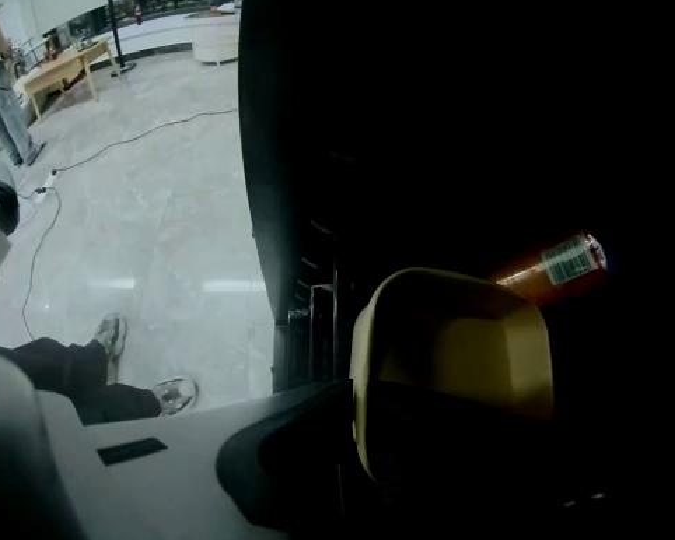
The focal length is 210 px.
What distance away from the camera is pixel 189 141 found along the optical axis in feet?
3.06

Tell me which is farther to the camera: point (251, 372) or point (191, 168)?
point (191, 168)

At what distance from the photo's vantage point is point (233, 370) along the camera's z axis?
0.61 m

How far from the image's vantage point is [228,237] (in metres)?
0.78

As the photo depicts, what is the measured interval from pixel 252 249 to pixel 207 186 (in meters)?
0.40

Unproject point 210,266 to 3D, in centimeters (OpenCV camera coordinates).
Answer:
(-46.0, -1.4, 72.7)

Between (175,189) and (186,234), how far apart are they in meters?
0.26

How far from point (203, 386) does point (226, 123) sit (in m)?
1.29

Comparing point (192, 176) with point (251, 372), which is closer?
point (251, 372)

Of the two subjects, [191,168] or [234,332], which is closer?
[234,332]

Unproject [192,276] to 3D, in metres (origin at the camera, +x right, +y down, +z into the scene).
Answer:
(-0.520, 0.021, 0.700)

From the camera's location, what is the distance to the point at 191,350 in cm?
60.8

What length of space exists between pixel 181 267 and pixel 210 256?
0.387ft

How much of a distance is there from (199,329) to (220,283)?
0.17 meters

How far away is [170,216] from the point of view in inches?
30.23

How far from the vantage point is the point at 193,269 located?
2.331 ft

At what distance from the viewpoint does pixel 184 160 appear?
0.88m

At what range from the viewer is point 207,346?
62.4 centimetres

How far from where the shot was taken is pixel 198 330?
25.06 inches

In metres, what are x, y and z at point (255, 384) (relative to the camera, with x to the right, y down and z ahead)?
(-0.262, 0.353, 0.605)

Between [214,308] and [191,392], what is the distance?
0.931ft
